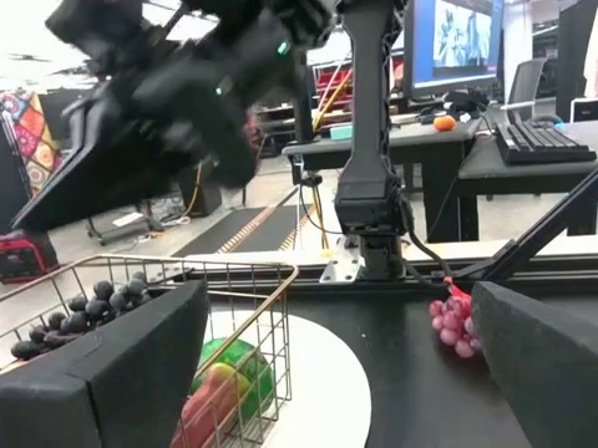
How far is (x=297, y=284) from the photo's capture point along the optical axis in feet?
1.848

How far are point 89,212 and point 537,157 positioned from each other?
0.824 metres

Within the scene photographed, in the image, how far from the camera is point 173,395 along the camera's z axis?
0.085 m

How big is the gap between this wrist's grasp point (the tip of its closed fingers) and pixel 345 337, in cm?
35.1

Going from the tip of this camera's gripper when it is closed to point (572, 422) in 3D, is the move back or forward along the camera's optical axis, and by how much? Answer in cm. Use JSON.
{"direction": "back", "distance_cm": 3.8}

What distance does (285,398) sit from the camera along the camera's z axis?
0.362 metres

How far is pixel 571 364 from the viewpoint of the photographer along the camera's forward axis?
7.1 cm

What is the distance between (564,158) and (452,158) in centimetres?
20.5

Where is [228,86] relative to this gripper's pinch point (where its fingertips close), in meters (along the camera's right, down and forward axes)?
(-0.056, -0.106, 0.144)

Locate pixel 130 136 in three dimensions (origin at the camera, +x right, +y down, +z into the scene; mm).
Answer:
(-89, -46, 214)

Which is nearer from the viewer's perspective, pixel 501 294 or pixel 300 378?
pixel 501 294

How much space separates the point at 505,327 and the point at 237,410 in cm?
26.0

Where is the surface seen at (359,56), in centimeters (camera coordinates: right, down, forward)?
(7.0, -19.4, 46.6)

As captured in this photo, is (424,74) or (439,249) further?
(424,74)

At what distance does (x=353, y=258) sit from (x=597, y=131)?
0.806m

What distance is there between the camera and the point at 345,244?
61.1cm

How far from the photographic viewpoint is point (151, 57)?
0.226 meters

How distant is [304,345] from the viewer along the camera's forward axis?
0.438m

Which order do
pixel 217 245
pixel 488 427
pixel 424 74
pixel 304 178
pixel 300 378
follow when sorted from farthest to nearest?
pixel 217 245, pixel 304 178, pixel 424 74, pixel 300 378, pixel 488 427

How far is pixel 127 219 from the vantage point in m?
3.993

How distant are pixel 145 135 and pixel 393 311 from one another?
36.1cm

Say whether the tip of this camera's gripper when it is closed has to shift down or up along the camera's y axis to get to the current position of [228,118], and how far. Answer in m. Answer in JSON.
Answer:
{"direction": "up", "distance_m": 0.071}

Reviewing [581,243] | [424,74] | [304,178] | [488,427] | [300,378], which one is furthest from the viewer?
[304,178]

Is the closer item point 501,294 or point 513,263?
point 501,294

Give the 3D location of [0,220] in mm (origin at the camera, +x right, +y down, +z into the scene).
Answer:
(-3230, -32, 4376)

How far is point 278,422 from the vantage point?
1.113ft

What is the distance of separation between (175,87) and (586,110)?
1750 millimetres
